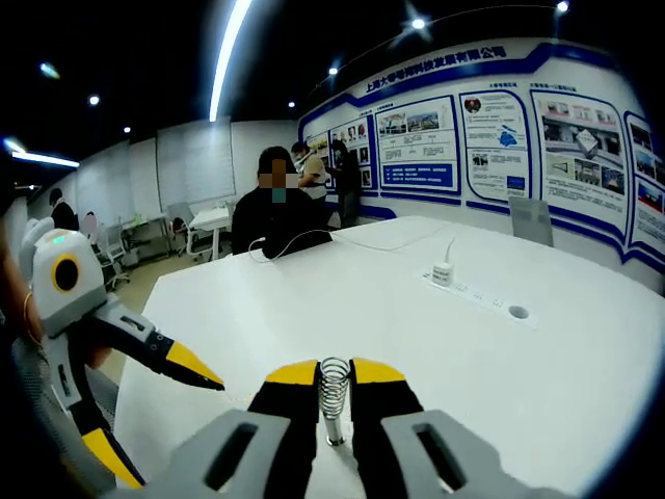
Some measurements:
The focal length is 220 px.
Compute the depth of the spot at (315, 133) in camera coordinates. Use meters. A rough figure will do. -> 3.81m.
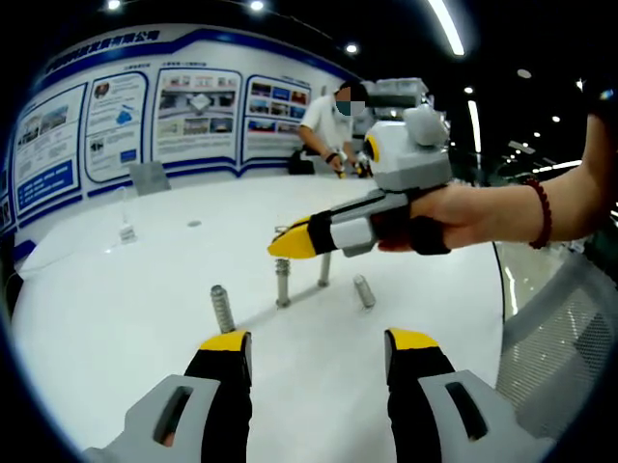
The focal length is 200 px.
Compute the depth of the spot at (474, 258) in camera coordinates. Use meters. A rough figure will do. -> 0.37m.
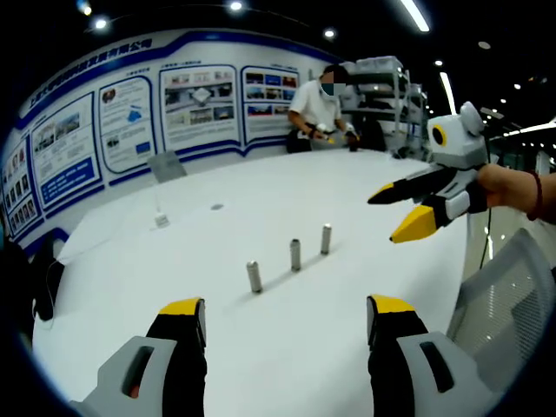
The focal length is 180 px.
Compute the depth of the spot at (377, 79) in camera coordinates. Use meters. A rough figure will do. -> 1.81m.
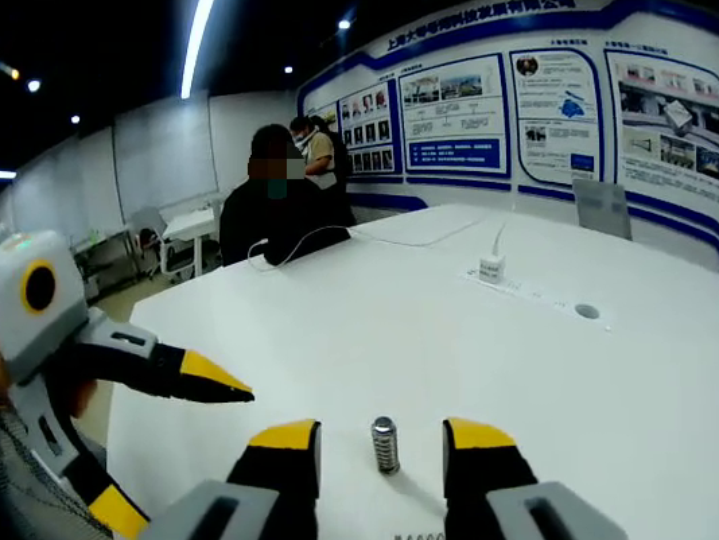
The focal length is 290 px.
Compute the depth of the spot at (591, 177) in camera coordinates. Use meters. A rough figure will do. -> 1.38m.
